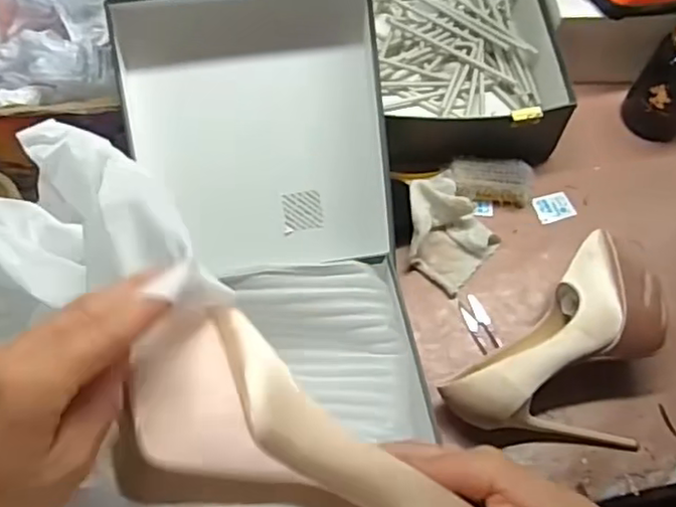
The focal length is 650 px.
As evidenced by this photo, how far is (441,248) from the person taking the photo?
0.737 meters

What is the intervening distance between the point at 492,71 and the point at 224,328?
24.44 inches

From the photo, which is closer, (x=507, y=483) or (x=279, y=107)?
(x=507, y=483)

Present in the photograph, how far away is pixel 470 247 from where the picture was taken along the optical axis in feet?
2.404

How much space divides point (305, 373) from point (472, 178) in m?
0.317

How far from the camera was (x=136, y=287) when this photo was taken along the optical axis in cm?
28.7

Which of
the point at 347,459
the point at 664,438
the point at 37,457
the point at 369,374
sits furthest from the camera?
the point at 664,438

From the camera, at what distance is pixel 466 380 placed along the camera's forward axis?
0.606 meters

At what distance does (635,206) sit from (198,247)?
50.3 cm

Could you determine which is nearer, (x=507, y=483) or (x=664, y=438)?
(x=507, y=483)

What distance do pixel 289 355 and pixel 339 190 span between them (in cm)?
19.7

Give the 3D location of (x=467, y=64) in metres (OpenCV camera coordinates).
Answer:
(0.168, -0.245, 0.844)

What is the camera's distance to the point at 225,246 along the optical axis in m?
0.692

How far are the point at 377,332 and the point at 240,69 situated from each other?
303mm

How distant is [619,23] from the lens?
788 millimetres

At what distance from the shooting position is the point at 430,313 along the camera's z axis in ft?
2.281

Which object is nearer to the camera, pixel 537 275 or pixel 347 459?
pixel 347 459

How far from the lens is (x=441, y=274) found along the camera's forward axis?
721mm

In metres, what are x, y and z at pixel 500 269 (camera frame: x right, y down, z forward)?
(0.184, 0.018, 0.737)

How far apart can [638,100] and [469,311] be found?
13.76 inches

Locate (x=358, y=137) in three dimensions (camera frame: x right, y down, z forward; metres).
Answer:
(0.021, -0.120, 0.672)

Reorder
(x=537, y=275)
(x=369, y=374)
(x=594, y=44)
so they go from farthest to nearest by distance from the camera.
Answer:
(x=594, y=44) > (x=537, y=275) > (x=369, y=374)

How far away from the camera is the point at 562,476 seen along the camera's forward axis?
0.607 meters
